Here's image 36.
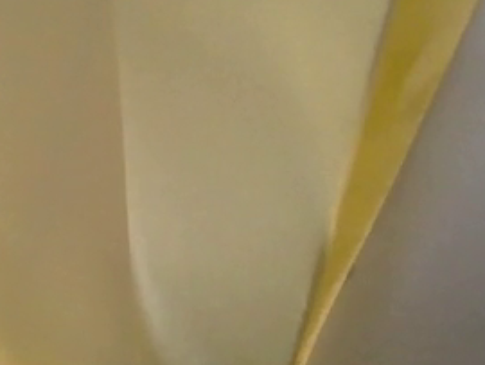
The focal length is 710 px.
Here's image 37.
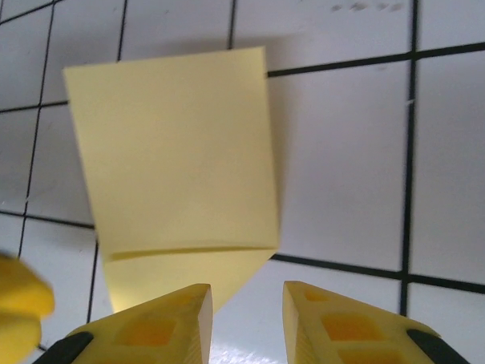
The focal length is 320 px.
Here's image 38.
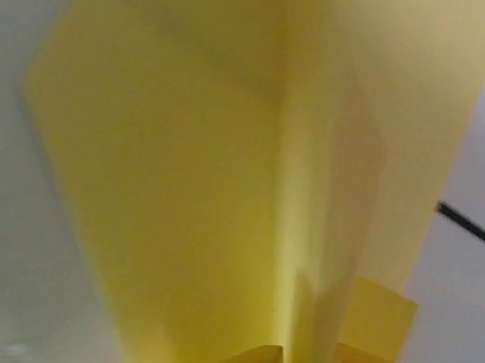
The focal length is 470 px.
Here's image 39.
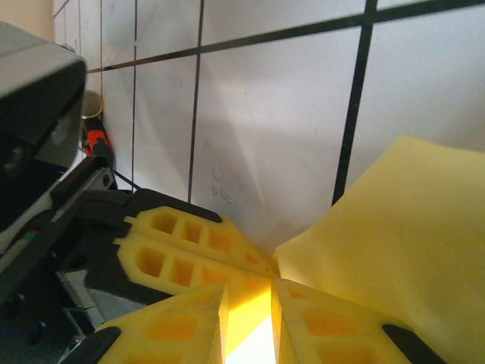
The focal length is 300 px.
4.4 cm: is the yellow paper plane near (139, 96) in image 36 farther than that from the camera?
yes
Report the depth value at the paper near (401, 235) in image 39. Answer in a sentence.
It's roughly 8.2 cm from the lens.
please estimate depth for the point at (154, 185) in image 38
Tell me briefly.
Maybe 8.9 cm.
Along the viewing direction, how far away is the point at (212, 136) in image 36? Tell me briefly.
Depth: 8.5 cm.
